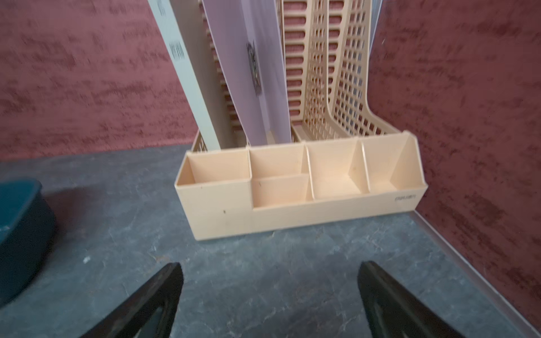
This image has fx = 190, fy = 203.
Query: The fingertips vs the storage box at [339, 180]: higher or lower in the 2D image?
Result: In the 2D image, the fingertips appear lower than the storage box at [339, 180].
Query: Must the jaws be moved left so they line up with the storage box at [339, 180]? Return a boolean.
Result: False
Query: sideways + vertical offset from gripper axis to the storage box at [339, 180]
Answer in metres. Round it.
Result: You'd move 0.11 metres right and 0.07 metres down.
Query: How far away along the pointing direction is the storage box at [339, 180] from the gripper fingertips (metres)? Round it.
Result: I'd say 0.20 metres.
